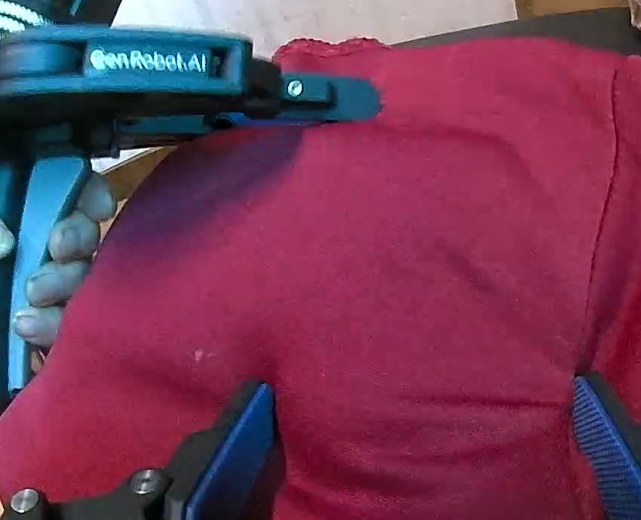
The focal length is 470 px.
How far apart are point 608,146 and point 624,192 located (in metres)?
0.019

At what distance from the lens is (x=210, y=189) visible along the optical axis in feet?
0.522

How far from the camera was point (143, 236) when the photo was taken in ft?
0.512

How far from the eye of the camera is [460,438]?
0.100 m

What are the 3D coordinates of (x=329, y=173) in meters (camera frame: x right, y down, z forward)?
(0.002, -0.027, 0.146)

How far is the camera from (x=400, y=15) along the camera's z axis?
55.44 inches

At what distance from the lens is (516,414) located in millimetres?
100

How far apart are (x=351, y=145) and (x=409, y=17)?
4.948 ft

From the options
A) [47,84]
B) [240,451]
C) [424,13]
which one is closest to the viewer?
[47,84]

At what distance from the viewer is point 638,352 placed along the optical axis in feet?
0.319

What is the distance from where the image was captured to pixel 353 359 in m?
0.115

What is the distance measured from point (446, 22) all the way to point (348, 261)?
157.3 cm

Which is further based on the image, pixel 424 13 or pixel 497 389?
pixel 424 13

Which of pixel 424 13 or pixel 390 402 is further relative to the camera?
pixel 424 13

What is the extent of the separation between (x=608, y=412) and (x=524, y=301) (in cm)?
3.9

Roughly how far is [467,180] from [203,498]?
0.112 metres

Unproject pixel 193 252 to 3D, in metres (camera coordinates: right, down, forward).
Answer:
(-0.041, -0.002, 0.147)

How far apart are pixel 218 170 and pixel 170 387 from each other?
7.7 centimetres

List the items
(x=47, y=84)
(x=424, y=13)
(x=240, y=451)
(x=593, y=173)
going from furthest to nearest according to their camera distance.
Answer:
(x=424, y=13) → (x=593, y=173) → (x=240, y=451) → (x=47, y=84)

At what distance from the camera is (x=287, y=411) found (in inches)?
4.52

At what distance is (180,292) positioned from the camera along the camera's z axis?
0.139 meters

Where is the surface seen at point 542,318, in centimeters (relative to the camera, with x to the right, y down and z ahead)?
(5.7, 1.6, 11.0)
